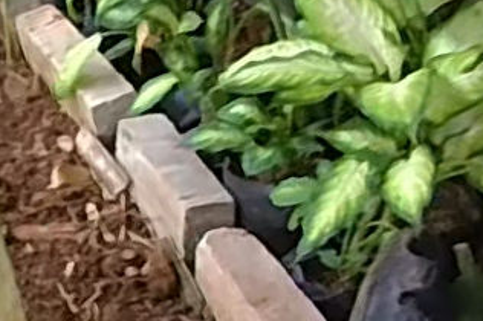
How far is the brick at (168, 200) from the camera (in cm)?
128.2
